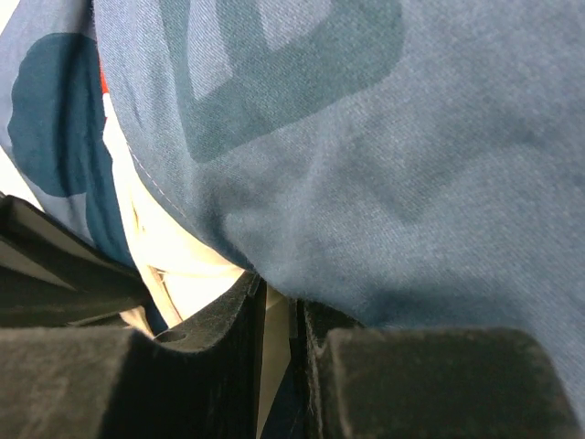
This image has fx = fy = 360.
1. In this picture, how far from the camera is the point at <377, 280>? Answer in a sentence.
The point at <377, 280> lies at roughly 84mm from the camera.
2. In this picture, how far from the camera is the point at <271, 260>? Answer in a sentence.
The point at <271, 260> lies at roughly 101mm from the camera.
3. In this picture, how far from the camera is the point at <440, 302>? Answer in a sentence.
The point at <440, 302> lies at roughly 80mm from the camera.
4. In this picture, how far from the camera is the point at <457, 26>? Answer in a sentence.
The point at <457, 26> lies at roughly 63mm from the camera.
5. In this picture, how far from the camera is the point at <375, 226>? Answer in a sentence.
The point at <375, 226> lies at roughly 81mm from the camera.
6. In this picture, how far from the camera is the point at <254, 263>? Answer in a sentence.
The point at <254, 263> lies at roughly 110mm from the camera.
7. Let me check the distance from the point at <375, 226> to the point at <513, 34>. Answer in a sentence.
The point at <375, 226> and the point at <513, 34> sit about 43mm from each other.
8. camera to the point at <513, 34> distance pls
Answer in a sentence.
The distance from the camera to the point at <513, 34> is 61mm.
